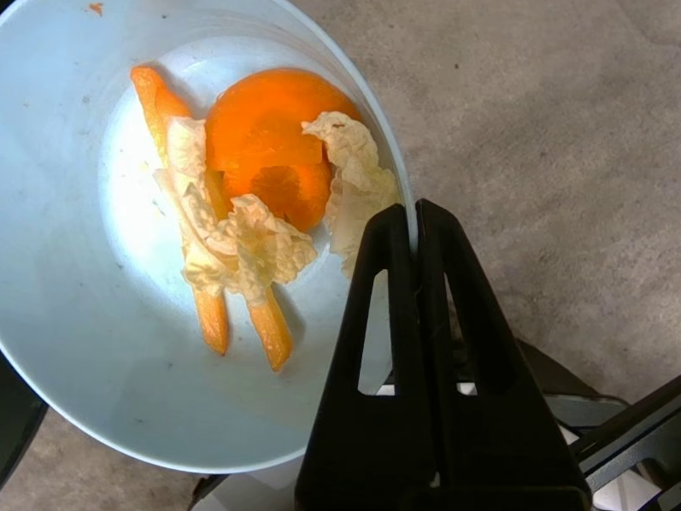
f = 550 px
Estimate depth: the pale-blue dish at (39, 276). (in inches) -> 6.4 inches
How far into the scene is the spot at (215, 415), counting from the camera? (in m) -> 0.157 meters
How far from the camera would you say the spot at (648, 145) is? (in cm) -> 67.2 centimeters
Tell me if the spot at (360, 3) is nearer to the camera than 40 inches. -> yes
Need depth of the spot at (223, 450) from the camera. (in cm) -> 14.8 centimeters
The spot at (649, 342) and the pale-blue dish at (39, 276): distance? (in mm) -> 780 millimeters
